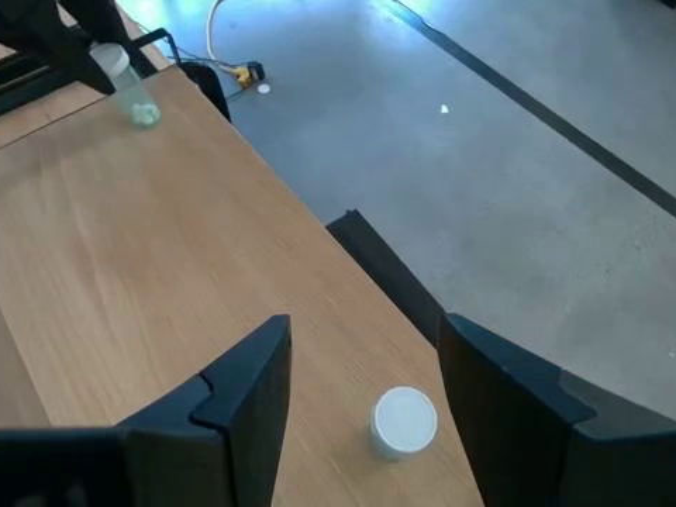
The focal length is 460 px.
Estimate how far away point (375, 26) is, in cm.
203.9
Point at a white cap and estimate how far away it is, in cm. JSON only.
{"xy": [109, 54], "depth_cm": 31.8}
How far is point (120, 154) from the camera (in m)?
0.346
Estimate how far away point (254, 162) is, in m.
0.340
